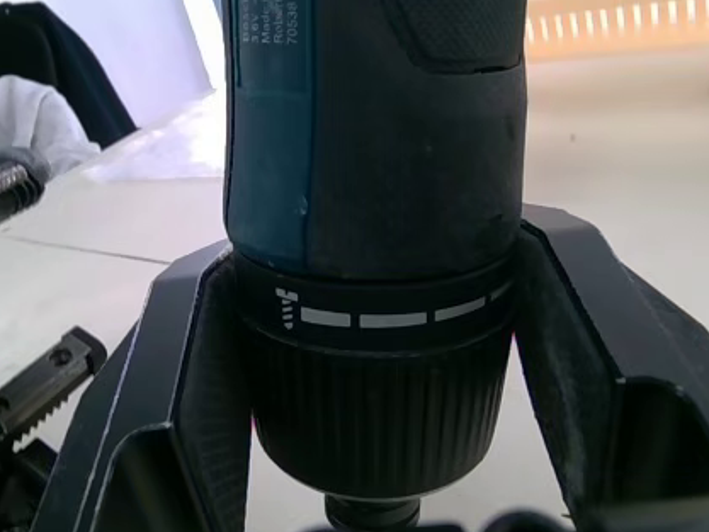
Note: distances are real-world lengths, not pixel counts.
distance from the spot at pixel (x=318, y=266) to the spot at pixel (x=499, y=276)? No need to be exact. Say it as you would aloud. twenty-two millimetres
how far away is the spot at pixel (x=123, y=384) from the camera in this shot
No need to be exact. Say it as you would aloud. sixty-six millimetres
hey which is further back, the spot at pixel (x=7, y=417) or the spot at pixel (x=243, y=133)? the spot at pixel (x=7, y=417)
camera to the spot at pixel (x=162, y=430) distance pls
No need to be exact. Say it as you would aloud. sixty-one millimetres
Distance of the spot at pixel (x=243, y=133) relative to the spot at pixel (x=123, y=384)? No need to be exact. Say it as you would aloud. thirty millimetres
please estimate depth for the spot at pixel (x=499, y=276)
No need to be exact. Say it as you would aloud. eighty-one millimetres
